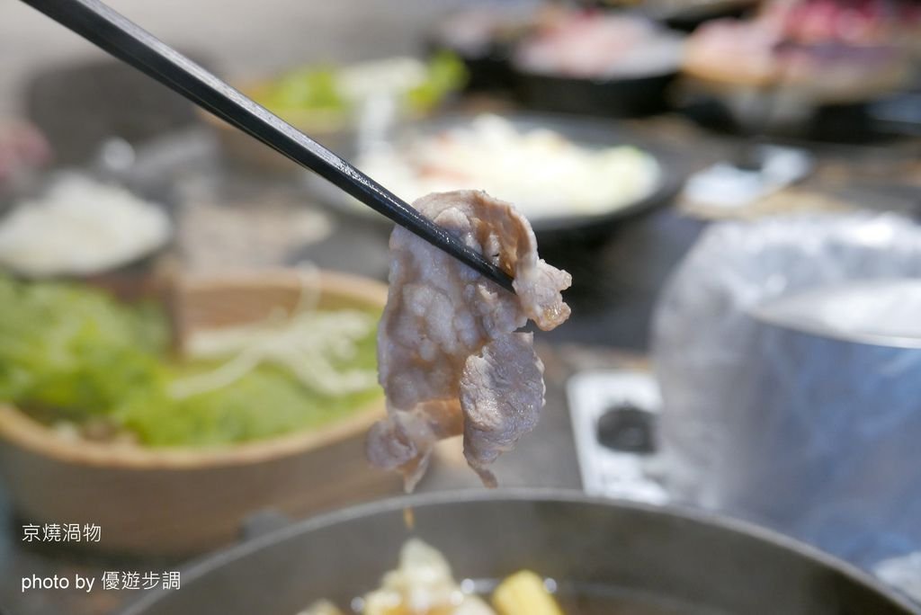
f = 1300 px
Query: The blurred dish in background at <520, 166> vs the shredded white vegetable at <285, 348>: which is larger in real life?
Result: The blurred dish in background is bigger.
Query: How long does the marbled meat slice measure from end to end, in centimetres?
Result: Around 10.1 cm long.
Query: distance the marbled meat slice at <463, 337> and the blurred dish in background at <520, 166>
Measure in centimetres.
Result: Around 46.1 cm.
